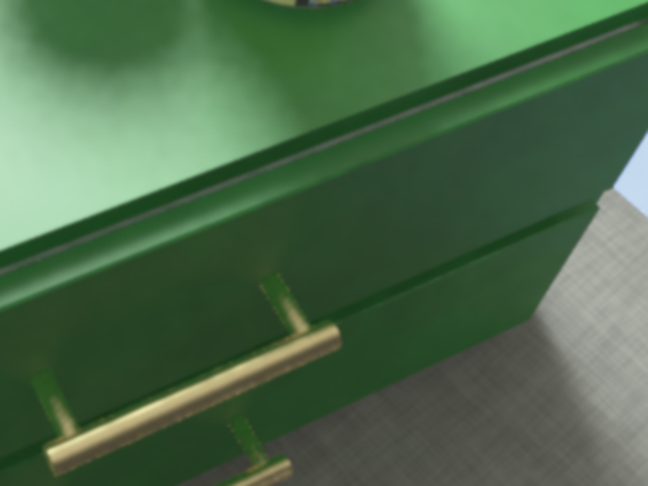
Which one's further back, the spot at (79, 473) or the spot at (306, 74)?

spot at (79, 473)

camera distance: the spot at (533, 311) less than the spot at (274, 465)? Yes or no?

No

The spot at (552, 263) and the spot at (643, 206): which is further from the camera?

spot at (643, 206)

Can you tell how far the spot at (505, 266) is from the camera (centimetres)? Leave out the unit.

58.6

